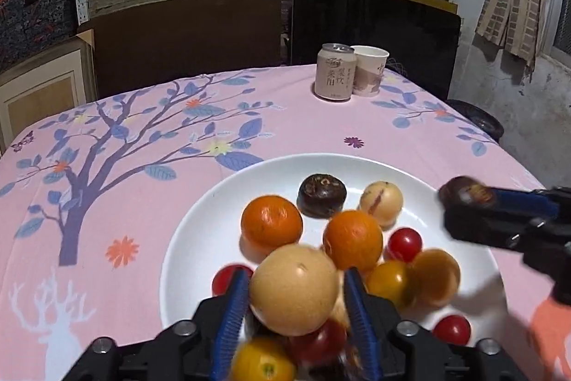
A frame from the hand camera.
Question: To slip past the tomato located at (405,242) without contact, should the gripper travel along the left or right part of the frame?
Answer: Left.

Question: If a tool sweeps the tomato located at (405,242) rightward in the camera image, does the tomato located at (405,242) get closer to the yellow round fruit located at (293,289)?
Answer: No.

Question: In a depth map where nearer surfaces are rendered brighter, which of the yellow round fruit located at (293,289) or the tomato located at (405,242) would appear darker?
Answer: The tomato.

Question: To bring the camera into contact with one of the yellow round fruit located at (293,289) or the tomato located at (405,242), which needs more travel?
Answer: The tomato.

